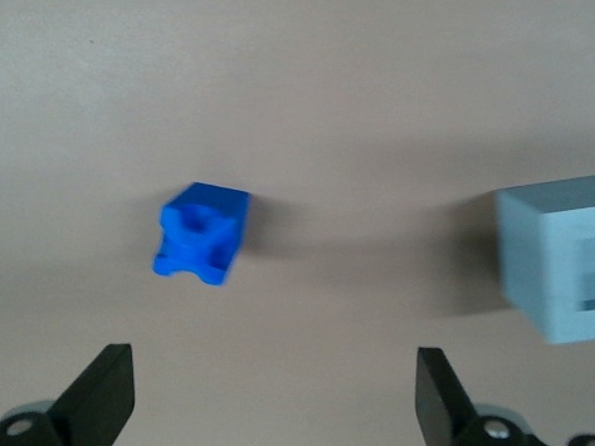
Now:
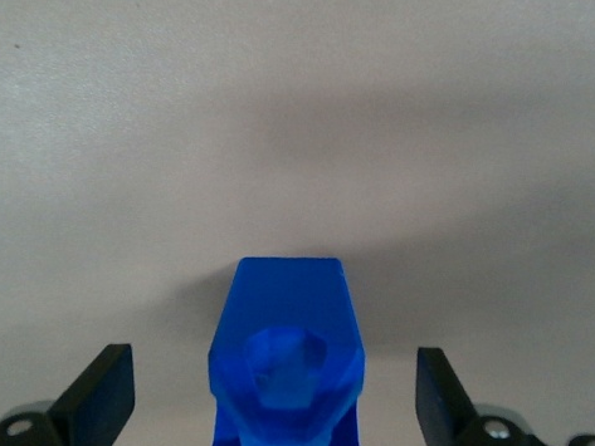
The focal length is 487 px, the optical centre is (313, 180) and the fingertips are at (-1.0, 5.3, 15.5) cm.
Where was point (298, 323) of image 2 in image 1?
[212, 207]
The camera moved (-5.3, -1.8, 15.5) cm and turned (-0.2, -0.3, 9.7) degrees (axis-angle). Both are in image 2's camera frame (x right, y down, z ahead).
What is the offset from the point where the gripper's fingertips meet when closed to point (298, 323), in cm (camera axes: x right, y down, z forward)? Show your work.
Same point in image 1: (212, 207)
Lens distortion: small
With the camera's turn undone = (212, 207) rotated by (0.2, 0.3, -9.7) degrees = (221, 222)
Shift in y = 222 - 323 = -101 px
Pixels from centre = 222 - 180 = 42 px
Depth = (focal length * move down - pixels from centre * move ahead) / shift = (487 * (-1.8) - 42 * 15.5) / (-101) = (-876.6 - 651) / (-101) = -1527.6 / (-101) = 15.1 cm
Right of the camera = (x - centre x) * depth / focal length = (298 - 313) * 15.1 / 487 = -0.5 cm
Down from the camera = (y - centre y) * depth / focal length = (323 - 180) * 15.1 / 487 = 4.4 cm
Offset = (right, down, depth) - fingertips = (-0.5, 4.4, 15.1) - (-1.0, 5.3, 15.5) = (0.5, -0.9, -0.4) cm
Would closing now pinch that exact spot? yes
